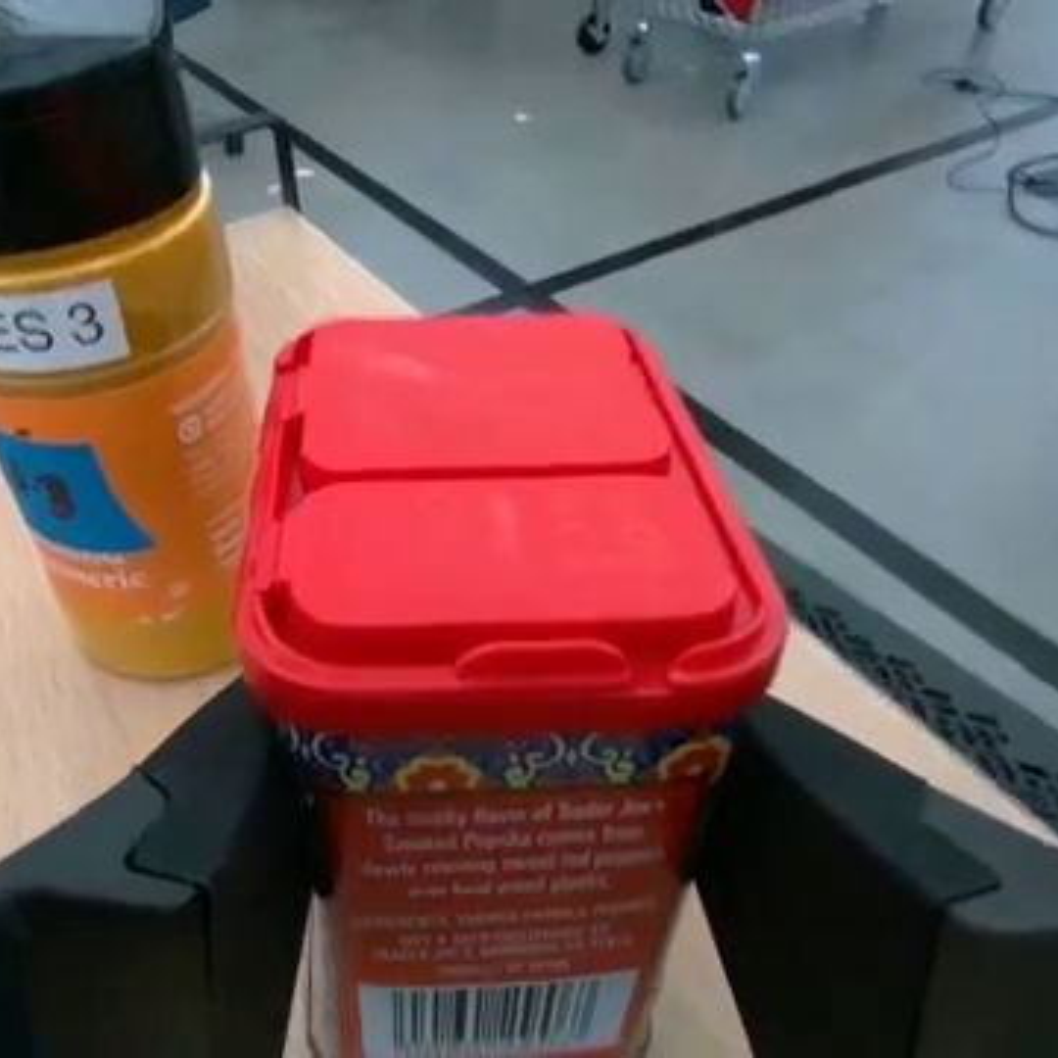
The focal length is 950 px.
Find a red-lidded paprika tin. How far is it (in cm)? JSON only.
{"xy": [515, 615], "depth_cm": 7.4}
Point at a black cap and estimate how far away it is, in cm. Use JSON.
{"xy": [19, 121], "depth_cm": 11.4}
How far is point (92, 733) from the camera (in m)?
0.178
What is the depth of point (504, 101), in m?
2.861
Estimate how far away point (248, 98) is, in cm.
304.4
